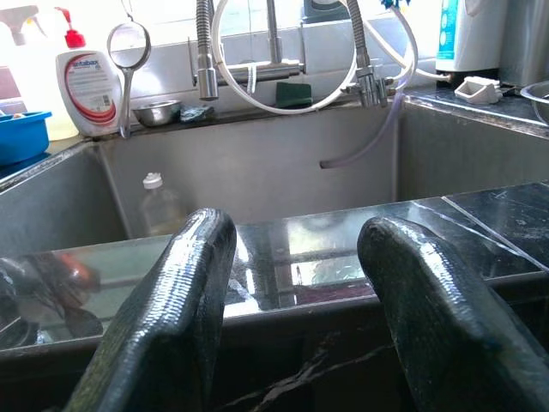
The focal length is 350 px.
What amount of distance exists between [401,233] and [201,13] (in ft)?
1.315

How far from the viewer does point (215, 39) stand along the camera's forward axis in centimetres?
53.6

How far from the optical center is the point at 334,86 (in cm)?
61.4

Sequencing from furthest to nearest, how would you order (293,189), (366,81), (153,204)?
(293,189)
(153,204)
(366,81)

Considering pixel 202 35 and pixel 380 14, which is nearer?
pixel 202 35

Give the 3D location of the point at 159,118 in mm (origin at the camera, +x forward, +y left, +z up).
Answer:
(563, 191, 139)

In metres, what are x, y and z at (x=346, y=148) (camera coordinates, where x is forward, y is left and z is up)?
(0.597, -0.119, 0.097)

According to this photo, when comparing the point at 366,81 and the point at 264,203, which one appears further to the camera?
the point at 264,203

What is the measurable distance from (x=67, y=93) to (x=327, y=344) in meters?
0.579

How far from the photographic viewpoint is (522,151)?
0.324 m

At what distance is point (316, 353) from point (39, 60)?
2.076 ft

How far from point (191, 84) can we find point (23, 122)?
0.853 feet

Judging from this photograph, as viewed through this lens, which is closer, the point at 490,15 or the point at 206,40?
the point at 206,40

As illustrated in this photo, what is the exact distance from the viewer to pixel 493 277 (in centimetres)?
13.4

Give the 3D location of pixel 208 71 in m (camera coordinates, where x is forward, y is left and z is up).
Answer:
(0.395, 0.078, 0.151)

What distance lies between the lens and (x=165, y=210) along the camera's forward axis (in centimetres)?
55.1

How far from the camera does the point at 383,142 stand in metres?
0.597

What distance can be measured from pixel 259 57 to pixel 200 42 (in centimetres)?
20.6

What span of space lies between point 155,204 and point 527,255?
497 mm

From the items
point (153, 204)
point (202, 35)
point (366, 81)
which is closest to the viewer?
point (202, 35)

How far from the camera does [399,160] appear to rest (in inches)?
23.59

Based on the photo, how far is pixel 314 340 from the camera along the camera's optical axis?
0.132m

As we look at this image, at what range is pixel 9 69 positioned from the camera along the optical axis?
0.553m
